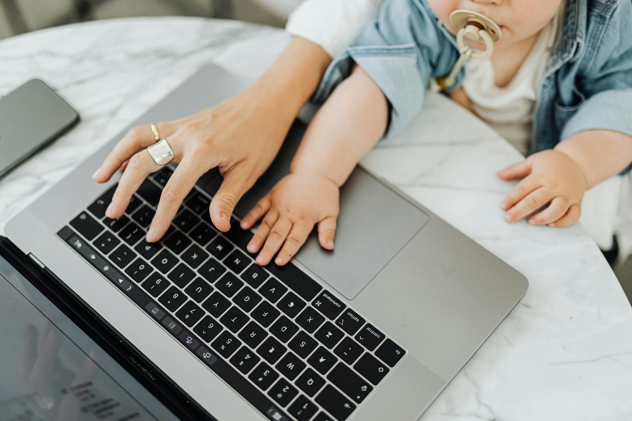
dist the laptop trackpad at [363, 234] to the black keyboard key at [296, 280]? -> Roughly 6.9 cm in a straight line.
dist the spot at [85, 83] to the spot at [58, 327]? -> Roughly 24.7 cm in a straight line.
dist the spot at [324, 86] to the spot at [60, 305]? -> Roughly 29.6 cm in a straight line.
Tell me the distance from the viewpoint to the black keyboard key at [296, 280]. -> 58.4 cm.
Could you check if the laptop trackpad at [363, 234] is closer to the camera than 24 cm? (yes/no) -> No
